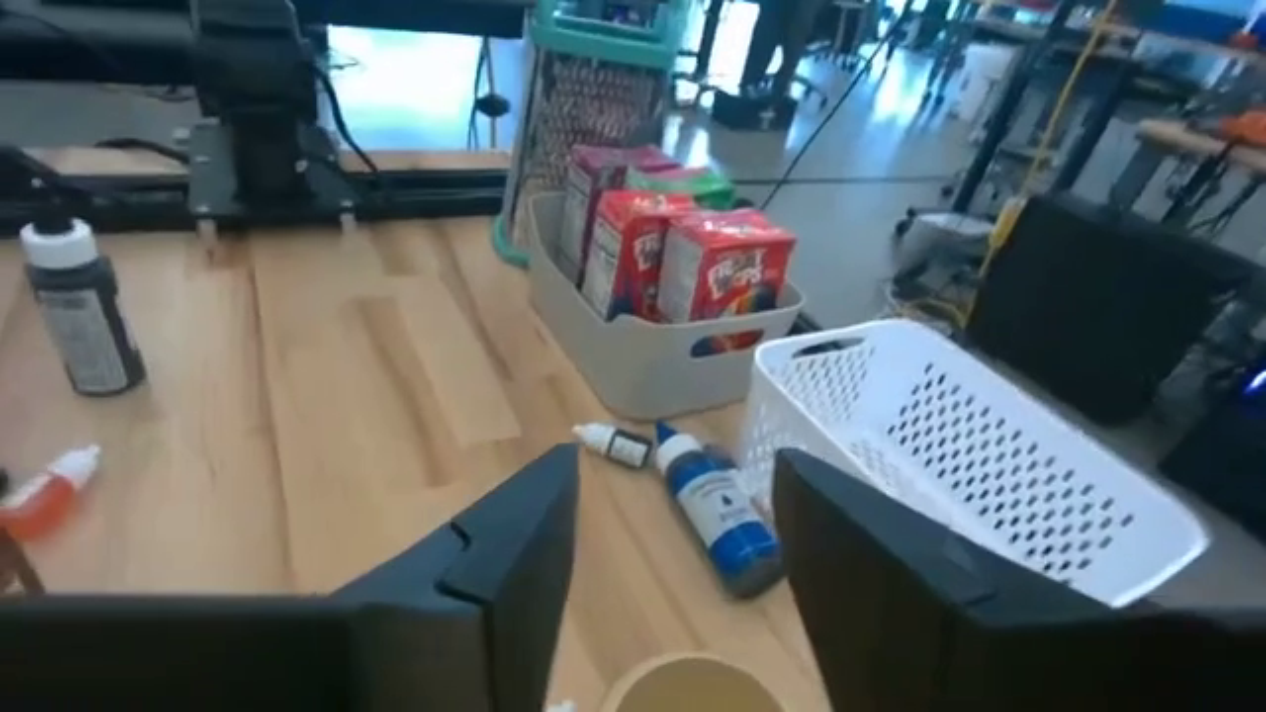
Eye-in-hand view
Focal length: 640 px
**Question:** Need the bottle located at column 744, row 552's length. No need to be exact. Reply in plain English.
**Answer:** The real-world length of the bottle located at column 744, row 552 comes to approximately 10cm.

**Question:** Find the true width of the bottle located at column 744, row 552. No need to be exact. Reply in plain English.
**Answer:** The bottle located at column 744, row 552 is approximately 3cm in width.

